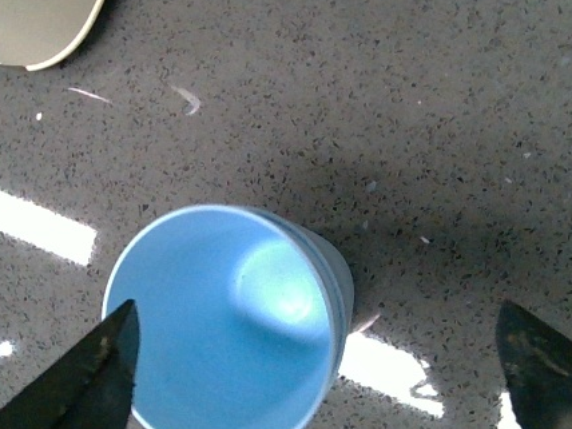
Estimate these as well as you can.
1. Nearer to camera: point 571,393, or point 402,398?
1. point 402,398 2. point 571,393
2
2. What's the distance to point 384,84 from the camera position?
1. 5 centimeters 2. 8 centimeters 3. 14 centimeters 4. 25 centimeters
4
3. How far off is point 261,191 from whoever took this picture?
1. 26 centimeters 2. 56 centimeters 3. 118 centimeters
1
